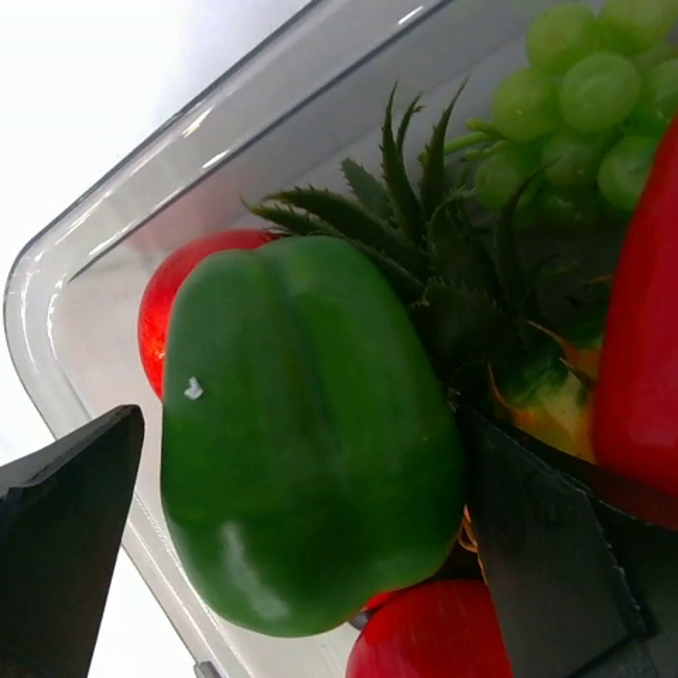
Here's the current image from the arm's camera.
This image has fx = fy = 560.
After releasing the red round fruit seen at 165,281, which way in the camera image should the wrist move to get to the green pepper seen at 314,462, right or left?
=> right
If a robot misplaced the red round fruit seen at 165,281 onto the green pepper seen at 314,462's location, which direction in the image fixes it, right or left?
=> left
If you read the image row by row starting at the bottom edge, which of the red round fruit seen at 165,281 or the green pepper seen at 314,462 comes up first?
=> the green pepper
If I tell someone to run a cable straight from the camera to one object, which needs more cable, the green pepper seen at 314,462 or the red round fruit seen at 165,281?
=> the red round fruit
